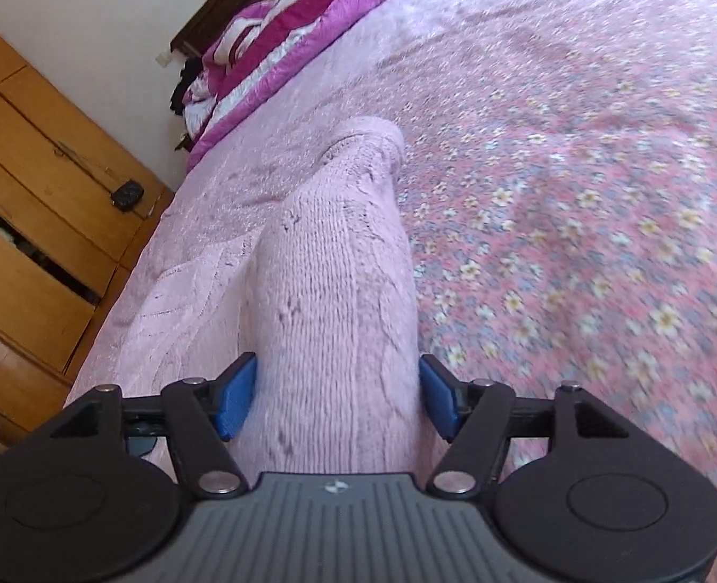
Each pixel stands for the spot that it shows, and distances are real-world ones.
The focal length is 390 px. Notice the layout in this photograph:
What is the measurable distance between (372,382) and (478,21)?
45.9 centimetres

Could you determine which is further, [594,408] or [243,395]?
[243,395]

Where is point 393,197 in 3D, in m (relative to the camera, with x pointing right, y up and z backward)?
(0.019, 0.049, -0.206)

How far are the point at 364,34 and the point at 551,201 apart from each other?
32.82 inches

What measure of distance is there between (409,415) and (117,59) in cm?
280.1

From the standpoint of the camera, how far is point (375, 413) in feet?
0.40

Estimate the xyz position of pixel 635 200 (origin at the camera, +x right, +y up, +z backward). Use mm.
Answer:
(123, 38, -141)

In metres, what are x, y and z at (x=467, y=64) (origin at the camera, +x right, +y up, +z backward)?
(0.106, 0.212, -0.323)

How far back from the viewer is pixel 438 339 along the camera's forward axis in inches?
7.15

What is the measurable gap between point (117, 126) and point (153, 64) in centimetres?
59.6

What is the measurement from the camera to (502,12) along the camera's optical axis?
361mm

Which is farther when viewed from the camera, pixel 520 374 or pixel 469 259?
pixel 469 259

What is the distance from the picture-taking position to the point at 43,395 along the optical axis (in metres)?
1.56

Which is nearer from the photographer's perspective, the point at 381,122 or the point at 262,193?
the point at 381,122

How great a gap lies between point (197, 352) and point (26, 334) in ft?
6.75

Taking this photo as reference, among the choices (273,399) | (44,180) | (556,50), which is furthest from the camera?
(44,180)

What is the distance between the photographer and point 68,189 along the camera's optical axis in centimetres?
195.2

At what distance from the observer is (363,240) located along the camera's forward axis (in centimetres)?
16.5

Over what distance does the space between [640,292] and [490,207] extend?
0.322 feet

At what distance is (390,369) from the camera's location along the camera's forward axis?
132 mm

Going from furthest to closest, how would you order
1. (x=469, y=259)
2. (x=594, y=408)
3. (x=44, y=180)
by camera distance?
1. (x=44, y=180)
2. (x=469, y=259)
3. (x=594, y=408)

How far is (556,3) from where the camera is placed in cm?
29.4

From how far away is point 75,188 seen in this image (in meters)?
2.00
